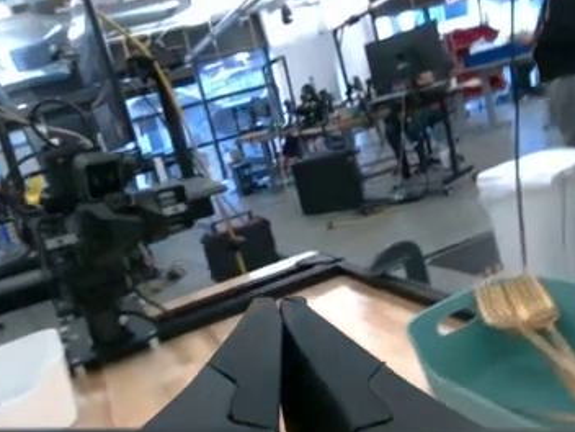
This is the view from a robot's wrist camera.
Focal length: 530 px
Which one is more distant from the lens: the point at x=425, y=387 or the point at x=355, y=138? Return JSON. Answer: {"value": "point at x=355, y=138"}
Which one is more distant from the lens: the point at x=369, y=220 or the point at x=118, y=84? Return JSON. Answer: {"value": "point at x=369, y=220"}
Which one is more distant from the lens: the point at x=121, y=95 or the point at x=249, y=43? Return JSON. Answer: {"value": "point at x=249, y=43"}
What's the distance to the point at x=226, y=148 from the camera position? Measure in m. Return JSON. Answer: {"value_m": 5.57}
How far apart are the point at x=249, y=43 and the point at x=369, y=220 in real space, point to point? Measure in m. Return JSON. Answer: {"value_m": 2.46}
